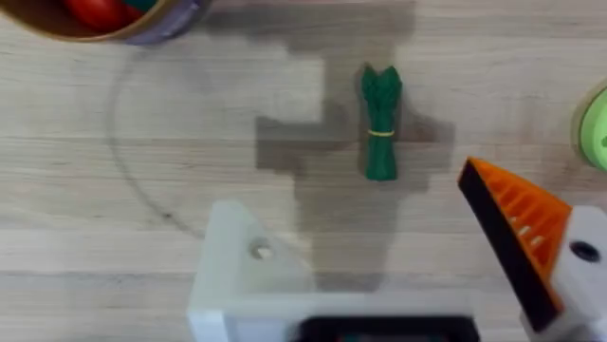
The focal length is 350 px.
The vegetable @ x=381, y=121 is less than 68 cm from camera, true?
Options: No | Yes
Yes
